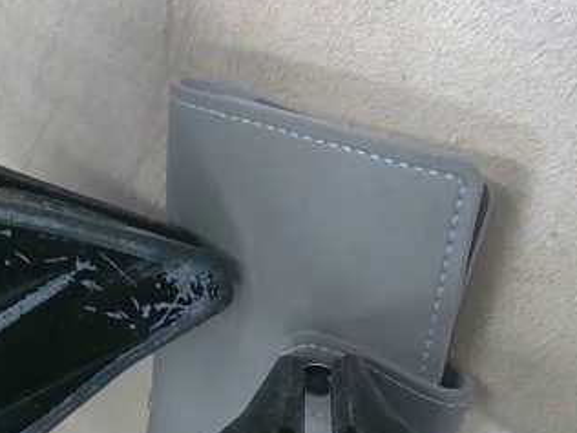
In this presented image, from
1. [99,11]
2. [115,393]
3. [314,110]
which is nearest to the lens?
[314,110]

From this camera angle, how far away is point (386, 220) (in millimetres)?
140

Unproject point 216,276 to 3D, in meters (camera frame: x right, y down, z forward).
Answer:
(-0.016, 0.013, 0.157)

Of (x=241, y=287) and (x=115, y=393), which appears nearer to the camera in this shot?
(x=241, y=287)

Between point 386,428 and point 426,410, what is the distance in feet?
0.152

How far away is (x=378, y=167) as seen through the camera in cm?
13.8

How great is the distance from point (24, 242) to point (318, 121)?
60 millimetres

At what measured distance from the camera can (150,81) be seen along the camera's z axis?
0.185 metres

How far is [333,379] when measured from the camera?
5.35 inches

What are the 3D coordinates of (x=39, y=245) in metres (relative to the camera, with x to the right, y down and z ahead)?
(-0.045, 0.005, 0.132)

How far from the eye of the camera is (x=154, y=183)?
7.56 inches

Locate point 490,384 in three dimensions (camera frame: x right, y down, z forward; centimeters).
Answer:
(4.3, 3.6, 15.0)

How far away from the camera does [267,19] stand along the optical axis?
0.531 feet

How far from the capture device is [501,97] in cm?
13.7

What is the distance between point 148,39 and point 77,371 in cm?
8.4

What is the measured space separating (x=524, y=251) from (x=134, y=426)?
139mm

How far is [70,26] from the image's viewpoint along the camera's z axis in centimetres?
19.6

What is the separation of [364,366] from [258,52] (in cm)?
7.5

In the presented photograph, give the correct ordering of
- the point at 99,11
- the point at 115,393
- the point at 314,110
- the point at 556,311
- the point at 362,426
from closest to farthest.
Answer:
1. the point at 362,426
2. the point at 556,311
3. the point at 314,110
4. the point at 99,11
5. the point at 115,393

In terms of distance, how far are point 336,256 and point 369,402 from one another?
0.041 meters

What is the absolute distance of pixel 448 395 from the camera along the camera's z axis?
14.4 centimetres

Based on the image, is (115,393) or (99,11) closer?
(99,11)

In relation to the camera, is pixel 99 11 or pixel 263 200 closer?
pixel 263 200
